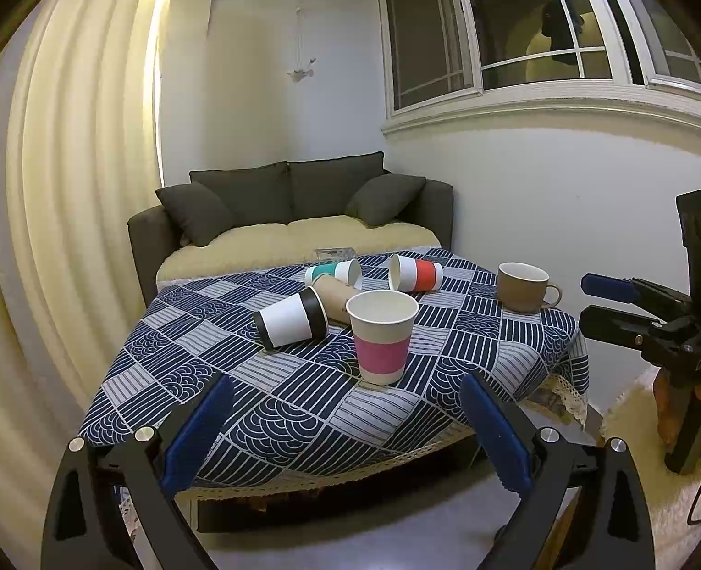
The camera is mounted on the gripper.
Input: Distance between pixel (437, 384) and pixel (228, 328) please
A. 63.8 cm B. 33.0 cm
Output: B. 33.0 cm
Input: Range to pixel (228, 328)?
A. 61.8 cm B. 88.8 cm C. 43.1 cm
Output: C. 43.1 cm
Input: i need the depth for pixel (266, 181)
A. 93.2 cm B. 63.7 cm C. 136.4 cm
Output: C. 136.4 cm
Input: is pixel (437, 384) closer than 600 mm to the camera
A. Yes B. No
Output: A. Yes
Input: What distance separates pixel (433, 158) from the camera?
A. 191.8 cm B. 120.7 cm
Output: B. 120.7 cm
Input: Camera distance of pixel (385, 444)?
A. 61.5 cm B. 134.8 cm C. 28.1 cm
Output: C. 28.1 cm
